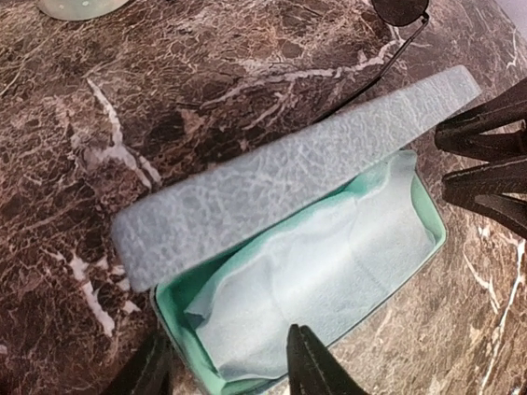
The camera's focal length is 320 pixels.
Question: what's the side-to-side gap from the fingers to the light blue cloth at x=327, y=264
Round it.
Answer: My estimate is 5 cm to the right.

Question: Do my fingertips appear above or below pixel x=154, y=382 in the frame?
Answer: In the frame, the fingertips are above pixel x=154, y=382.

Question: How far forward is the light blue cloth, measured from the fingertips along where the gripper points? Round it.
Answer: 5 cm.

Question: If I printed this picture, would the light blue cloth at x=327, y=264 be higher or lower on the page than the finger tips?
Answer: In the picture, the light blue cloth at x=327, y=264 appears higher than the finger tips.

